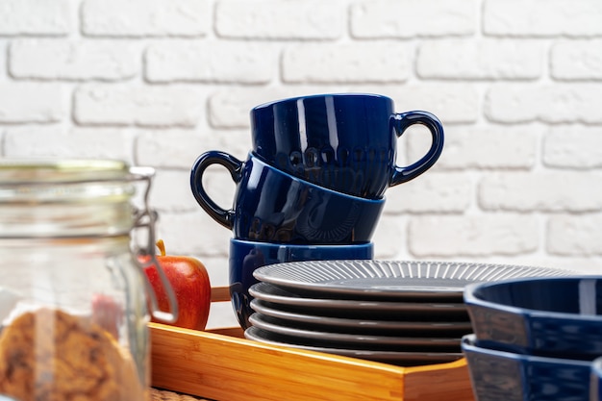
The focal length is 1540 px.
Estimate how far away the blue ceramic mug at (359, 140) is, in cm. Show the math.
Edge pixels: (251, 144), (444, 144)
True size ≈ 18.1 cm
Apparent size = 444 - 251 = 193 px
Depth = focal length * true size / apparent size = 1540 * 18.1 / 193 = 144.4 cm
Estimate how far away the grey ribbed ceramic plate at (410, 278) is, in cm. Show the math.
Edge pixels: (258, 268), (570, 274)
True size ≈ 26.4 cm
Apparent size = sqrt((570 - 258)^2 + (274 - 268)^2) = 312 px
Depth = focal length * true size / apparent size = 1540 * 26.4 / 312 = 130.3 cm
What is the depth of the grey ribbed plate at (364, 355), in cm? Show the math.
Edge pixels: (243, 334), (455, 360)
True size ≈ 14.6 cm
Apparent size = sqrt((455 - 243)^2 + (360 - 334)^2) = 214 px
Depth = focal length * true size / apparent size = 1540 * 14.6 / 214 = 105.1 cm
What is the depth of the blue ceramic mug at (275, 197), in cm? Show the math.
Edge pixels: (190, 178), (371, 240)
True size ≈ 17.9 cm
Apparent size = sqrt((371 - 190)^2 + (240 - 178)^2) = 191 px
Depth = focal length * true size / apparent size = 1540 * 17.9 / 191 = 144.3 cm
